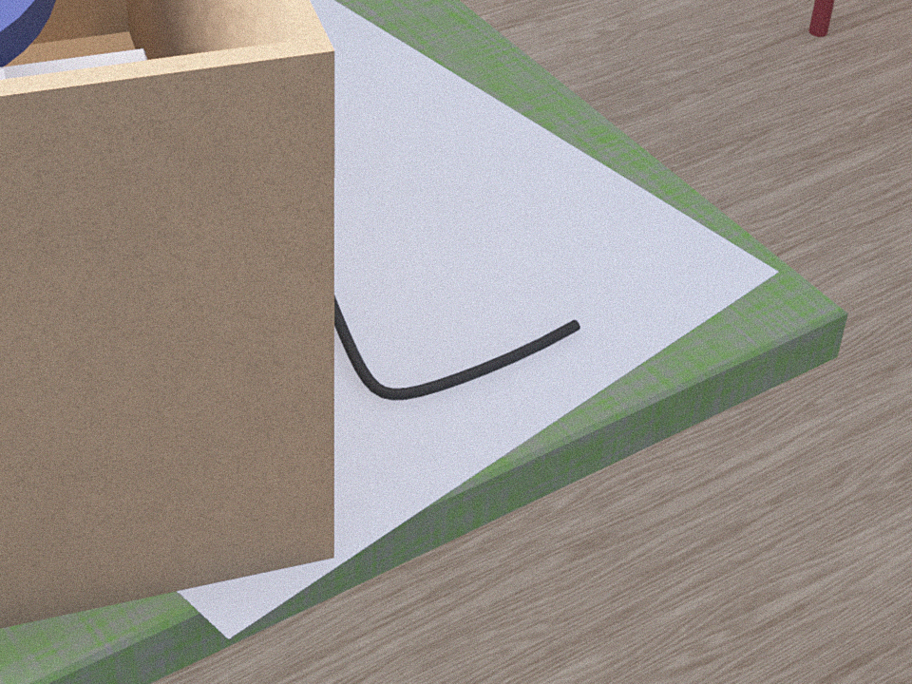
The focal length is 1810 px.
Input: Give the depth of the surface at <196, 582> relative to the camera. Measure in metres. Number only.
Output: 0.656
Input: What depth does the camera see the surface at <211, 204> at (metres)? Number only.
Output: 0.547
Input: Report the depth value at the surface at <209, 351>. Measure in metres. Number only.
Output: 0.585
Input: The surface at <230, 653>: more than 1m from the lens or not? (yes/no)
Output: yes
Input: Could you tell me how far apart the surface at <196, 582> and the surface at <774, 482> really are (metres)? Number only.
Output: 1.365
Input: Guess how far the surface at <178, 164> is from the lens. Measure in metres. Number only.
Output: 0.534
Input: Need to know if the surface at <316, 357> is further from the camera than the surface at <774, 482>. (yes/no)
Output: no
